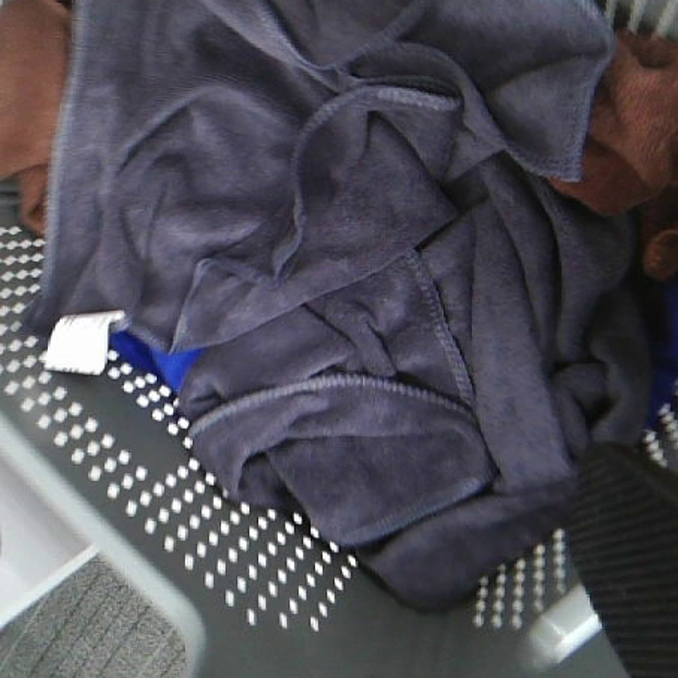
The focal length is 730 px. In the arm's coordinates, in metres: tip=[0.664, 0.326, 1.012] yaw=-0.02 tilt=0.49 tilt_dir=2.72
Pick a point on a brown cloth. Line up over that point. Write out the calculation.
Brown cloth: pixel (11, 100)
Going straight down, the gripper lands at: (492, 306)
Offset right in the picture ≈ -0.237 m
Offset up in the picture ≈ 0.084 m
Picture right, in the arm's axes = (cos(yaw), sin(yaw)) = (cos(-0.02), sin(-0.02)) = (1.000, -0.020)
Picture up, in the arm's axes = (-sin(yaw), cos(yaw)) = (0.020, 1.000)
Move = offset right * picture right + offset up * picture up = -0.237 * (1.000, -0.020) + 0.084 * (0.020, 1.000) = (-0.235, 0.089) m
Target = tip + move = (0.664, 0.326) + (-0.235, 0.089) = (0.429, 0.415) m
Distance to move = sqrt((-0.235)^2 + 0.089^2) = 0.251 m
Lined up before the move (within 0.02 m)? 0.251 >= 0.02, so no
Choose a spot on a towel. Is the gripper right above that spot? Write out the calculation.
Towel: pixel (332, 278)
Going straight down, the gripper lands at: (492, 306)
Offset right in the picture ≈ -0.075 m
Offset up in the picture ≈ 0.004 m
Picture right, in the arm's axes = (cos(yaw), sin(yaw)) = (cos(-0.02), sin(-0.02)) = (1.000, -0.020)
Picture up, in the arm's axes = (-sin(yaw), cos(yaw)) = (0.020, 1.000)
Move = offset right * picture right + offset up * picture up = -0.075 * (1.000, -0.020) + 0.004 * (0.020, 1.000) = (-0.075, 0.005) m
Target = tip + move = (0.664, 0.326) + (-0.075, 0.005) = (0.589, 0.331) m
Distance to move = sqrt((-0.075)^2 + 0.005^2) = 0.075 m
Lined up (within 0.02 m)? 0.075 >= 0.02, so no
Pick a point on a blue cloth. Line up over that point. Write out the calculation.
Blue cloth: pixel (160, 365)
Going straight down, the gripper lands at: (492, 306)
Offset right in the picture ≈ -0.156 m
Offset up in the picture ≈ -0.043 m
Picture right, in the arm's axes = (cos(yaw), sin(yaw)) = (cos(-0.02), sin(-0.02)) = (1.000, -0.020)
Picture up, in the arm's axes = (-sin(yaw), cos(yaw)) = (0.020, 1.000)
Move = offset right * picture right + offset up * picture up = -0.156 * (1.000, -0.020) + (-0.043) * (0.020, 1.000) = (-0.157, -0.040) m
Target = tip + move = (0.664, 0.326) + (-0.157, -0.040) = (0.507, 0.286) m
Distance to move = sqrt((-0.157)^2 + (-0.040)^2) = 0.162 m
Lined up before the move (within 0.02 m)? 0.162 >= 0.02, so no
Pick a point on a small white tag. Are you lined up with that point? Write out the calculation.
Small white tag: pixel (81, 342)
Going straight down, the gripper lands at: (492, 306)
Offset right in the picture ≈ -0.169 m
Offset up in the picture ≈ -0.024 m
Picture right, in the arm's axes = (cos(yaw), sin(yaw)) = (cos(-0.02), sin(-0.02)) = (1.000, -0.020)
Picture up, in the arm's axes = (-sin(yaw), cos(yaw)) = (0.020, 1.000)
Move = offset right * picture right + offset up * picture up = -0.169 * (1.000, -0.020) + (-0.024) * (0.020, 1.000) = (-0.169, -0.021) m
Target = tip + move = (0.664, 0.326) + (-0.169, -0.021) = (0.495, 0.305) m
Distance to move = sqrt((-0.169)^2 + (-0.021)^2) = 0.170 m
Lined up (within 0.02 m)? 0.170 >= 0.02, so no
